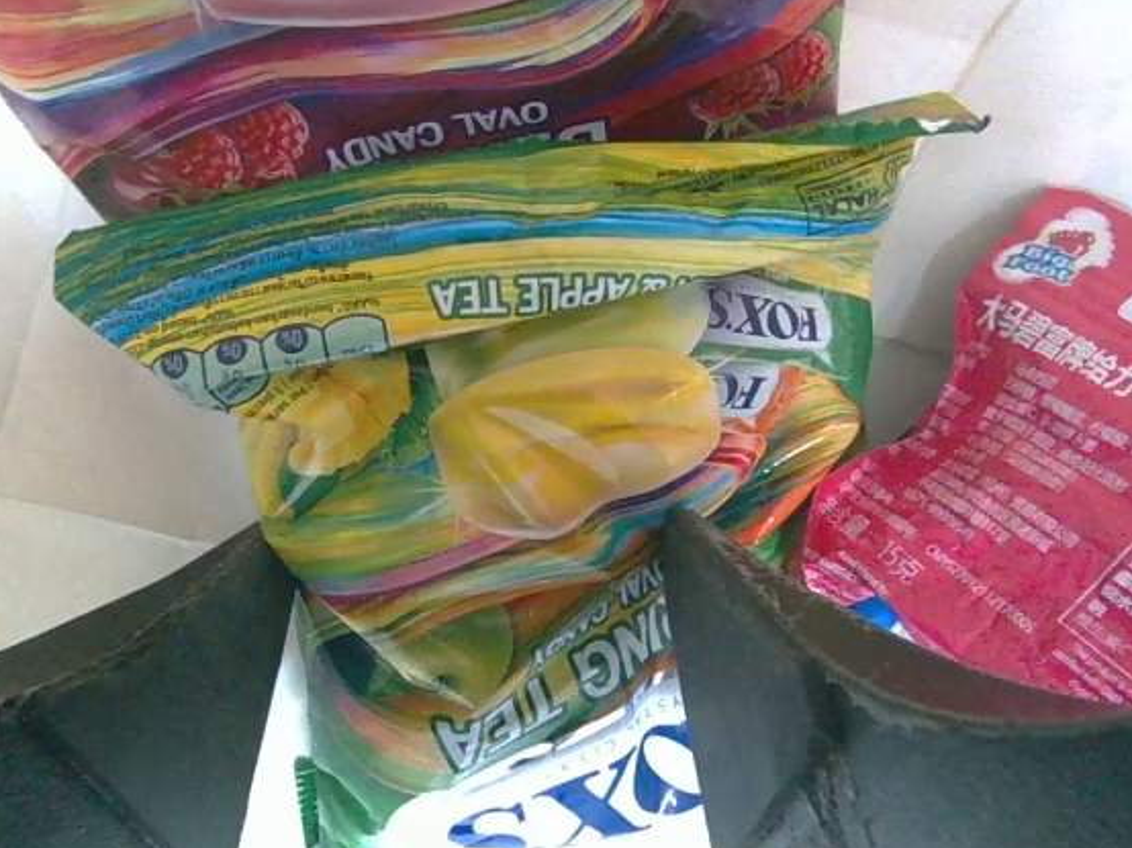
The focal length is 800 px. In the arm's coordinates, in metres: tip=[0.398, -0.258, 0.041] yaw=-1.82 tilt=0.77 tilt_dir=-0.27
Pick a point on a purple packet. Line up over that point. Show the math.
Purple packet: at (432, 17)
Spot straight below the gripper: (479, 524)
Error right in the image: about -0.005 m
Error up in the image: about 0.073 m
Image right, in the arm's axes = (cos(yaw), sin(yaw)) = (cos(-1.82), sin(-1.82)) = (-0.247, -0.969)
Image up, in the arm's axes = (-sin(yaw), cos(yaw)) = (0.969, -0.247)
Move = error right * image right + error up * image up = -0.005 * (-0.247, -0.969) + 0.073 * (0.969, -0.247) = (0.072, -0.013) m
Target = tip + move = (0.398, -0.258) + (0.072, -0.013) = (0.470, -0.271) m
Distance to move = sqrt(0.072^2 + (-0.013)^2) = 0.073 m
Lined up before moving (within 0.02 m)? 0.073 >= 0.02, so no
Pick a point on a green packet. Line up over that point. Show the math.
Green packet: at (532, 407)
Spot straight below the gripper: (479, 524)
Error right in the image: about 0.008 m
Error up in the image: about 0.025 m
Image right, in the arm's axes = (cos(yaw), sin(yaw)) = (cos(-1.82), sin(-1.82)) = (-0.247, -0.969)
Image up, in the arm's axes = (-sin(yaw), cos(yaw)) = (0.969, -0.247)
Move = error right * image right + error up * image up = 0.008 * (-0.247, -0.969) + 0.025 * (0.969, -0.247) = (0.022, -0.014) m
Target = tip + move = (0.398, -0.258) + (0.022, -0.014) = (0.420, -0.272) m
Distance to move = sqrt(0.022^2 + (-0.014)^2) = 0.026 m
Lined up before moving (within 0.02 m)? 0.026 >= 0.02, so no
